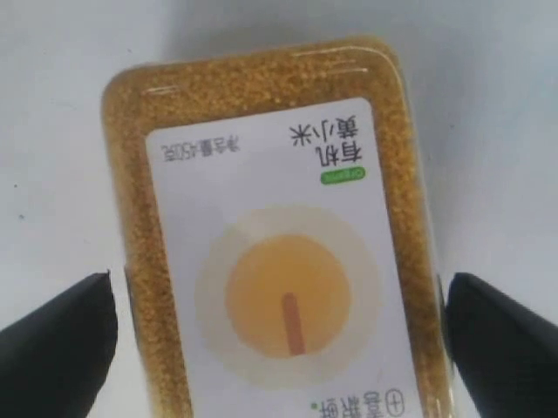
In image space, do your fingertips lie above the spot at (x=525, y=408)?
Yes.
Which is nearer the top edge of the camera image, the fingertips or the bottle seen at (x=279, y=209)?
The bottle seen at (x=279, y=209).
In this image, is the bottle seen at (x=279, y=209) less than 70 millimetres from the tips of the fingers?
Yes.
